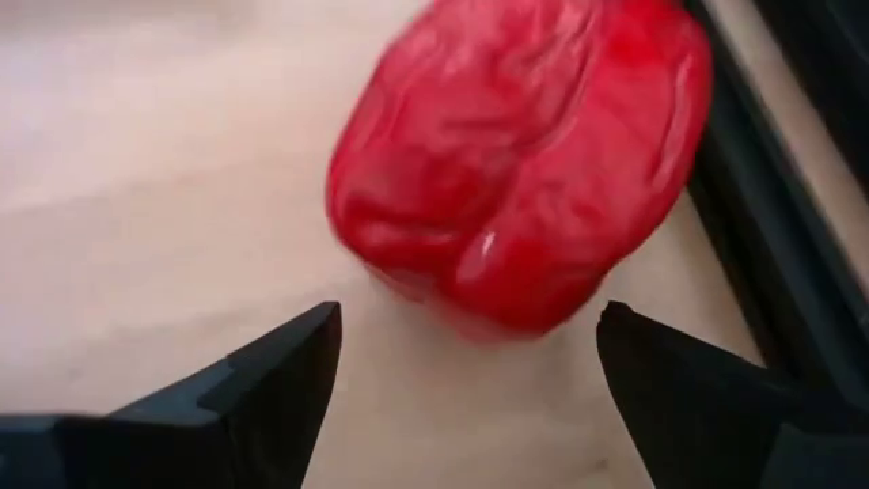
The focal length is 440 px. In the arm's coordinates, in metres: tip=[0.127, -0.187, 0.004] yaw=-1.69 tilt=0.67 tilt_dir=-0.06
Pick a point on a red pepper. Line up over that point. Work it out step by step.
Red pepper: at (523, 162)
Where the gripper would land: (478, 319)
Gap right in the image ≈ 0.008 m
Gap up in the image ≈ 0.026 m
Image right, in the arm's axes = (cos(yaw), sin(yaw)) = (cos(-1.69), sin(-1.69)) = (-0.119, -0.993)
Image up, in the arm's axes = (-sin(yaw), cos(yaw)) = (0.993, -0.119)
Move = gap right · image right + gap up · image up = 0.008 · (-0.119, -0.993) + 0.026 · (0.993, -0.119) = (0.025, -0.011) m
Target = tip + move = (0.127, -0.187) + (0.025, -0.011) = (0.152, -0.198) m
Distance to move = √(0.025² + (-0.011)²) = 0.027 m
Already lined up (within 0.02 m)? 0.027 ≥ 0.02, so no
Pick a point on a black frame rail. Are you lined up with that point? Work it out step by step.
Black frame rail: at (761, 232)
Where the gripper would land: (478, 319)
Gap right in the image ≈ 0.080 m
Gap up in the image ≈ 0.025 m
Image right, in the arm's axes = (cos(yaw), sin(yaw)) = (cos(-1.69), sin(-1.69)) = (-0.119, -0.993)
Image up, in the arm's axes = (-sin(yaw), cos(yaw)) = (0.993, -0.119)
Move = gap right · image right + gap up · image up = 0.080 · (-0.119, -0.993) + 0.025 · (0.993, -0.119) = (0.015, -0.082) m
Target = tip + move = (0.127, -0.187) + (0.015, -0.082) = (0.142, -0.269) m
Distance to move = √(0.015² + (-0.082)²) = 0.083 m
Lined up (within 0.02 m)? 0.083 ≥ 0.02, so no
